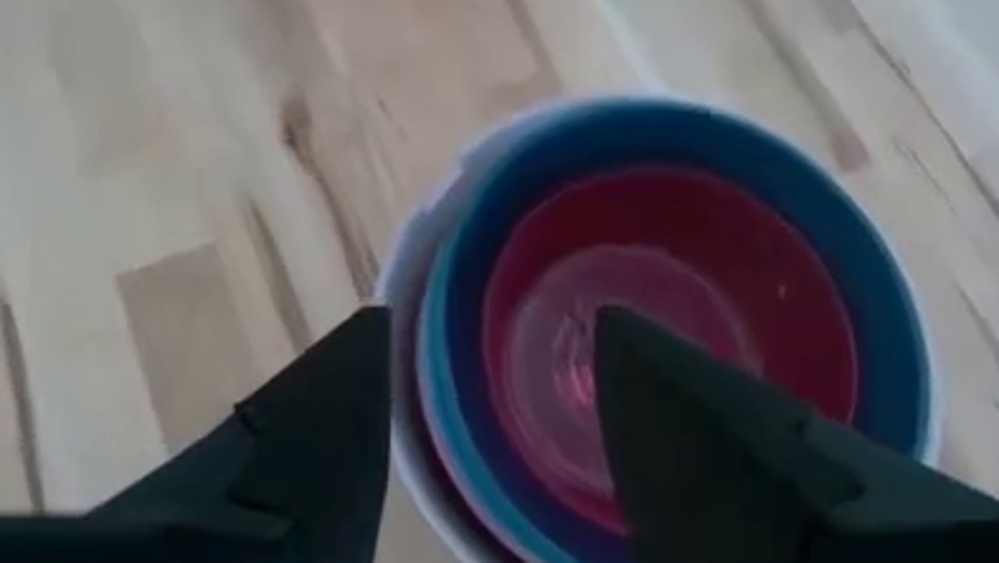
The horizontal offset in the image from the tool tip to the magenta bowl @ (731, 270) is 0.10 m right.
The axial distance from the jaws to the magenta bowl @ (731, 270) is 0.17 m.
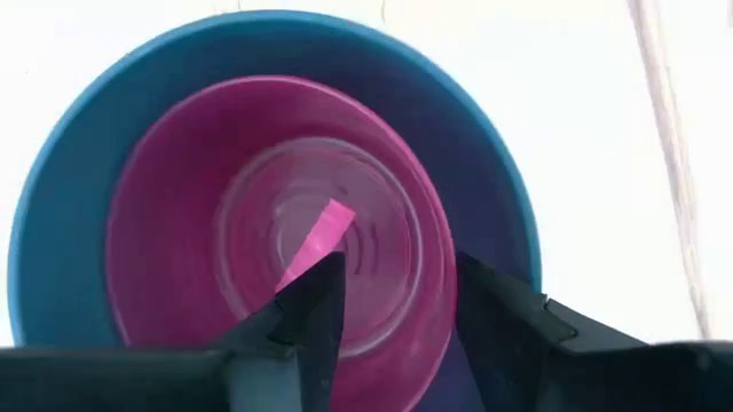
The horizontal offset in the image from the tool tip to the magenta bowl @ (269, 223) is 0.05 m left.
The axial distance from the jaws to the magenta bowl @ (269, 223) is 0.05 m.
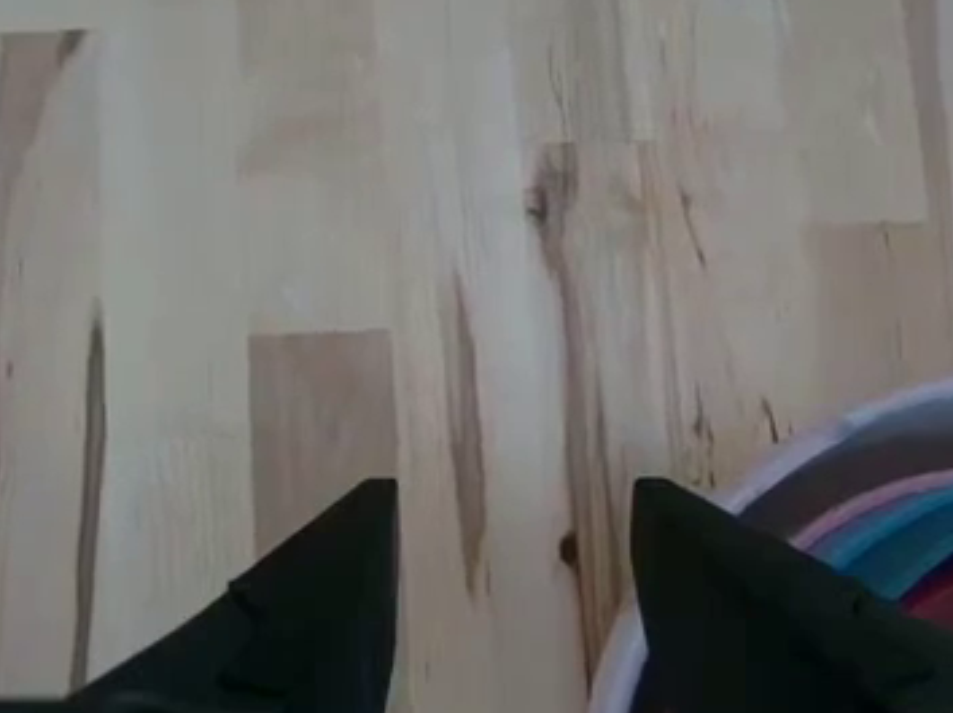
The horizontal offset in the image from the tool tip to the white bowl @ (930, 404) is 0.09 m right.
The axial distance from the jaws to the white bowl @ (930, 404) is 0.08 m.
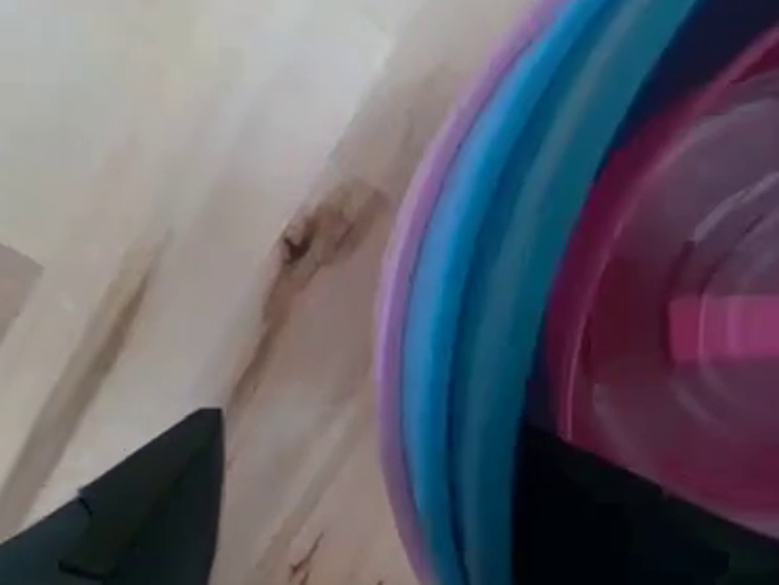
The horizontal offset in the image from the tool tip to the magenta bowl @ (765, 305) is 0.09 m right.
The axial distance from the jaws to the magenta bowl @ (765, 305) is 0.03 m.
